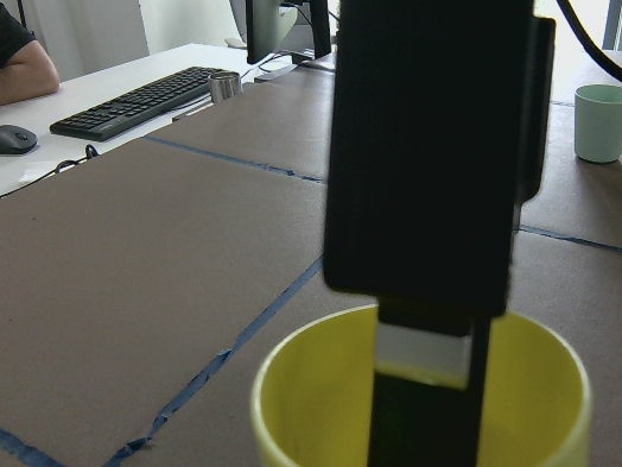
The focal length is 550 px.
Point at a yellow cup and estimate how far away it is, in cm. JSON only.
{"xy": [312, 386], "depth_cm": 13.6}
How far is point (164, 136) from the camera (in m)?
0.798
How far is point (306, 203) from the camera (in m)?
0.615
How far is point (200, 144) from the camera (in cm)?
76.9
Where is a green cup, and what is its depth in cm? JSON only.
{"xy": [605, 107], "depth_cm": 65.1}
